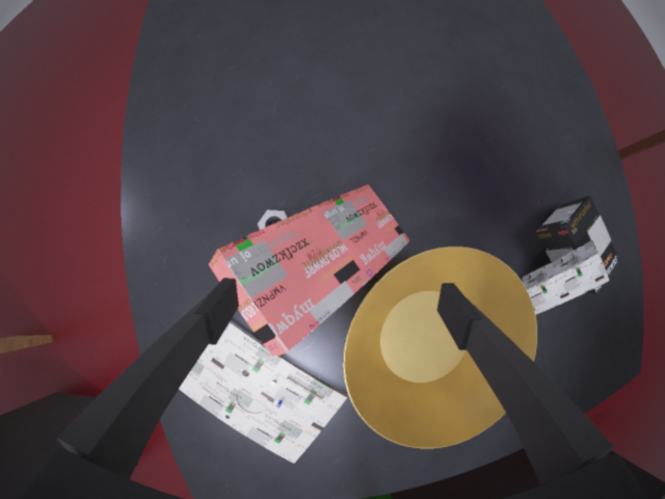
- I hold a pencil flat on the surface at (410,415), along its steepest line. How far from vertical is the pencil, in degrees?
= 30
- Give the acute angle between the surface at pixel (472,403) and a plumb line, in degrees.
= 29
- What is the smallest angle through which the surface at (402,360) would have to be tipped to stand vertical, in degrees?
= 90
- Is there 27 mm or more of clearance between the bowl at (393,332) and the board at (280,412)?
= Yes
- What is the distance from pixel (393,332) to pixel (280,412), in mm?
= 196
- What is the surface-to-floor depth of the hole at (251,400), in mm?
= 4
